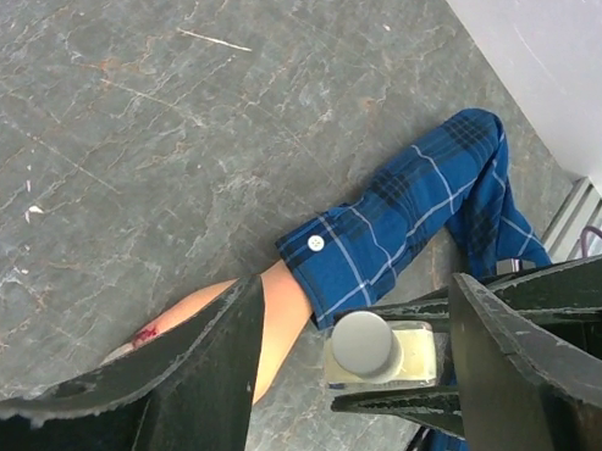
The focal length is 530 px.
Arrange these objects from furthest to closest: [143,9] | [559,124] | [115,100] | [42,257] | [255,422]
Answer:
[559,124] > [143,9] > [115,100] > [255,422] > [42,257]

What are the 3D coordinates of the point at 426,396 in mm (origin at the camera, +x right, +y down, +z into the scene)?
(41, 55, 167)

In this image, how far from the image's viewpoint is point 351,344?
0.163 meters

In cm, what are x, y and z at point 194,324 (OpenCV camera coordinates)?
(-2.1, 2.0, 10.7)

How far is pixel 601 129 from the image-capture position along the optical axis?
27.47 inches

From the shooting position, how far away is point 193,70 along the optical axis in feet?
1.531

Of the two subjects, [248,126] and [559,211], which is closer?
[248,126]

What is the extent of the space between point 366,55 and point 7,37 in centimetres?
34.3

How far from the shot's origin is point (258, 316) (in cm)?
14.0

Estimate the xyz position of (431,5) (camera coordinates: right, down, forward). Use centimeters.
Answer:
(17.4, -29.4, 68.1)

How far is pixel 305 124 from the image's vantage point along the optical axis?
511 millimetres

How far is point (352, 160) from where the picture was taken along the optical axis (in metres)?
0.525

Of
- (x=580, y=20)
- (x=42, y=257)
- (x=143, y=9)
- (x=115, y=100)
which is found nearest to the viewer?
(x=42, y=257)

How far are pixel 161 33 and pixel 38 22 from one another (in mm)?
92

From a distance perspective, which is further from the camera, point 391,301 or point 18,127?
point 391,301

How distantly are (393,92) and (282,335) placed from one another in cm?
32.8

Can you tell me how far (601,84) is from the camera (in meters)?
0.665

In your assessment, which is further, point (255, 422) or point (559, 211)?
point (559, 211)

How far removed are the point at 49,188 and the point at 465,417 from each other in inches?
13.49

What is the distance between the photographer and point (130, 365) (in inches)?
3.54

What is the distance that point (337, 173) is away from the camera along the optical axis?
1.679 ft

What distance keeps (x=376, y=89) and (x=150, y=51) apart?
0.794 feet

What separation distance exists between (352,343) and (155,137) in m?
0.315
